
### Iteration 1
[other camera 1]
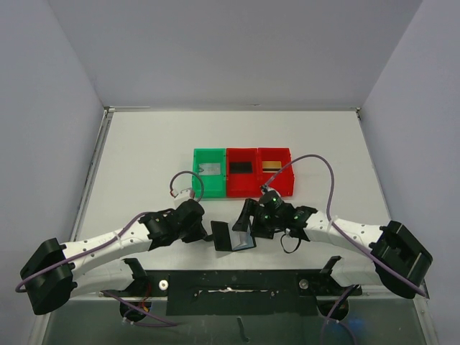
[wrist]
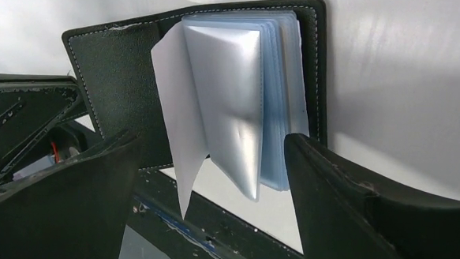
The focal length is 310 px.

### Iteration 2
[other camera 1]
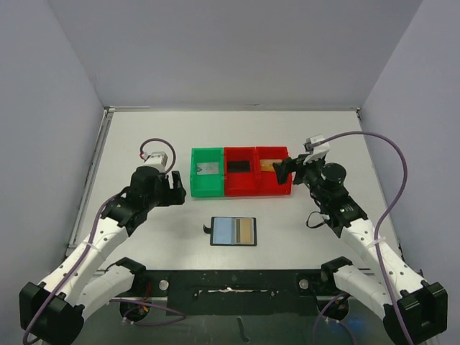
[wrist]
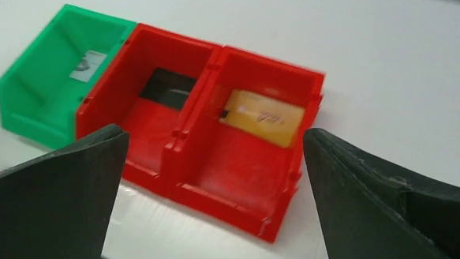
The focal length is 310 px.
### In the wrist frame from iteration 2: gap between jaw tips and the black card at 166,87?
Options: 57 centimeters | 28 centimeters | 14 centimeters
28 centimeters

